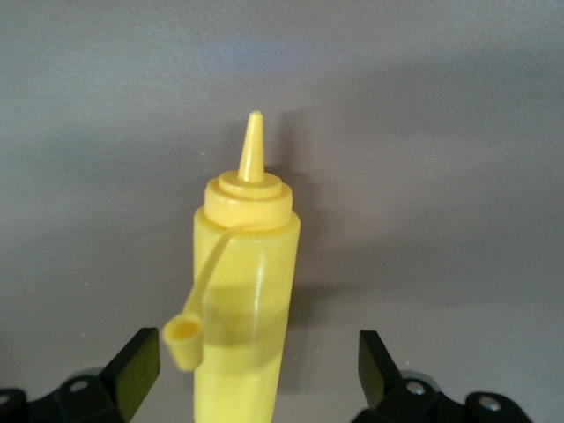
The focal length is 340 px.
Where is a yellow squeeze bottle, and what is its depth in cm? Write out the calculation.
Location: (227, 334)
Edge pixels: (194, 262), (292, 277)
Size in pixels = √((292 - 194)² + (277 - 262)²) = 99 px
Physical size ≈ 4.5 cm
Distance = focal length · physical size / size in pixels = 340 · 4.5 / 99 = 15.5 cm
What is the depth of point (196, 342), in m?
0.09
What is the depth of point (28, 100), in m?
0.17
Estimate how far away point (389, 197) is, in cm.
16.9
